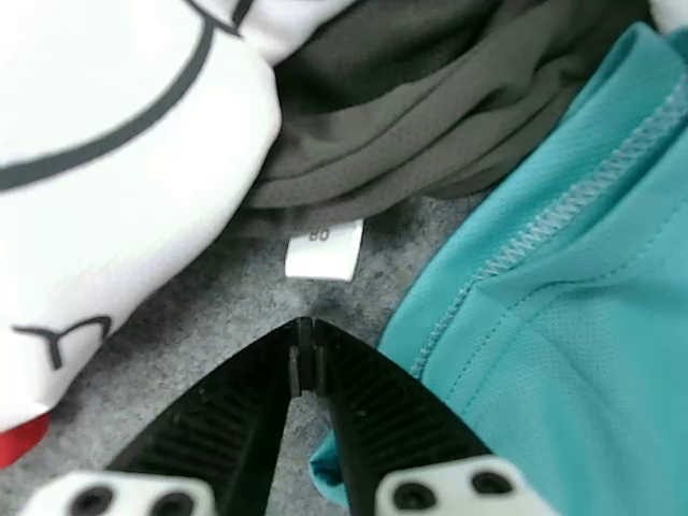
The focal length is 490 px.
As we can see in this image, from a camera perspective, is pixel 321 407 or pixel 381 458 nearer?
pixel 381 458

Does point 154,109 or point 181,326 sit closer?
point 154,109

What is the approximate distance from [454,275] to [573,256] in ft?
0.087

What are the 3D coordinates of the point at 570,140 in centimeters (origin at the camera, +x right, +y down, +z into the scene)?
(4.8, -2.3, 9.9)

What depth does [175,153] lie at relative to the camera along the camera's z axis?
79 mm

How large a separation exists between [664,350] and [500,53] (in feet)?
0.293

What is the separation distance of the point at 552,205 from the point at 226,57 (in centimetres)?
7.5

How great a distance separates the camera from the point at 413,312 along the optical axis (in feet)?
0.399

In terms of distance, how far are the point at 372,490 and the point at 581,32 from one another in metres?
0.091

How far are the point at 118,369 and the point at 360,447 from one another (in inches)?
2.90

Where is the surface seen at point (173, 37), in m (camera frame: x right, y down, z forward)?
(-0.024, -0.032, 0.074)

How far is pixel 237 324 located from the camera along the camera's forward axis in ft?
0.414

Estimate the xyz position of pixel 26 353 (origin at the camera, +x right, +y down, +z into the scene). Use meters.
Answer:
(-0.051, 0.017, 0.082)

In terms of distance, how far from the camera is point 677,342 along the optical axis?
12.2 centimetres

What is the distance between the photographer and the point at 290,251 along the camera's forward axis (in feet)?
0.320

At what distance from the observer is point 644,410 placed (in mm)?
128

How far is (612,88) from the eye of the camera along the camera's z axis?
0.093 meters

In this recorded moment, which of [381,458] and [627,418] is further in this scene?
[627,418]

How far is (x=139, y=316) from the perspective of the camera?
4.93 inches

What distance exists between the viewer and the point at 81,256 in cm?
7.7
